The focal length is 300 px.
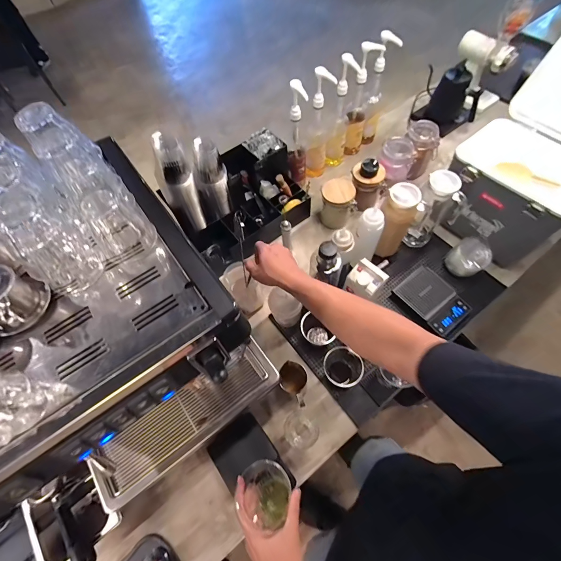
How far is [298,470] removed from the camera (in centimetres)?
70.0

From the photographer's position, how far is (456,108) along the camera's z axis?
115.3 cm

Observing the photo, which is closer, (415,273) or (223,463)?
(223,463)

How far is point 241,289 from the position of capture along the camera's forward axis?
0.868 m

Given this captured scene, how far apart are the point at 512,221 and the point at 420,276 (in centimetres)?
26.6

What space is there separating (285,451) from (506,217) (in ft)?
2.737

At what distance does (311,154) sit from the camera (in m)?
1.063

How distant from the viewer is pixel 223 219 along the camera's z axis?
92.9 centimetres

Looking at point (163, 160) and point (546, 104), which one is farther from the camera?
point (546, 104)

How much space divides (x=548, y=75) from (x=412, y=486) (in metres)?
1.085

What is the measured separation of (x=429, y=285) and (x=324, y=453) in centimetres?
53.7

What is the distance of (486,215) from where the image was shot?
0.841 meters

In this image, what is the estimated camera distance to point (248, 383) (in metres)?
0.649

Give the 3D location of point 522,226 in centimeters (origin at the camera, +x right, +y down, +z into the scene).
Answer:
(63.5, -14.1, 78.8)

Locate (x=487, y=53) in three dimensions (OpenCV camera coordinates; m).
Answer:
(0.757, -0.827, 1.094)

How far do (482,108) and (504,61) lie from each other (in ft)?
0.773

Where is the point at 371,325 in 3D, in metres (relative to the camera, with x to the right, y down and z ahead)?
(0.135, 0.067, 0.445)

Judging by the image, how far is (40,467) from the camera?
0.337 meters

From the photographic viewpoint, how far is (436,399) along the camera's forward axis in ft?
1.162

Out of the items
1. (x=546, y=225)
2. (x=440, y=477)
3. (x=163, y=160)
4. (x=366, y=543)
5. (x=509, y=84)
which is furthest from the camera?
(x=509, y=84)

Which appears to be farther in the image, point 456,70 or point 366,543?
point 456,70

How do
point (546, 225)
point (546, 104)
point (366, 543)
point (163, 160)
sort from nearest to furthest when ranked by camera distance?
point (366, 543), point (163, 160), point (546, 225), point (546, 104)

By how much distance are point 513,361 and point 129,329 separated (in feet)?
7.504
